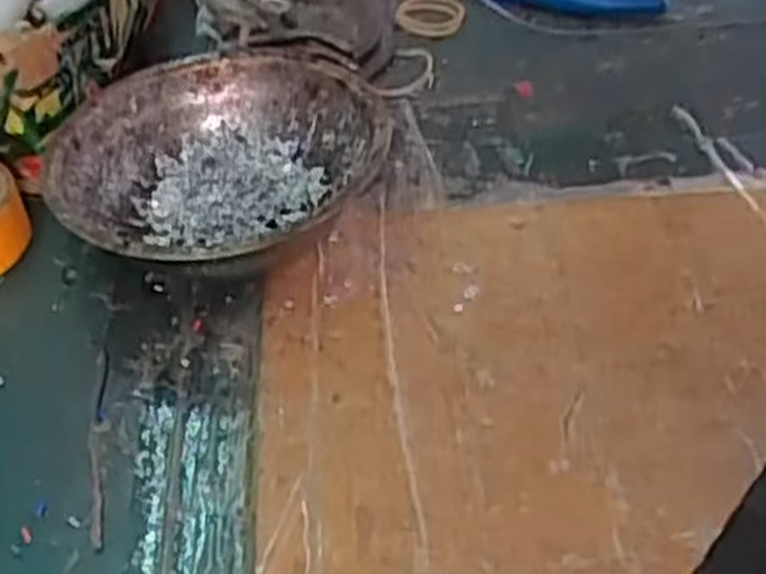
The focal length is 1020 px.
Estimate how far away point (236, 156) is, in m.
0.37
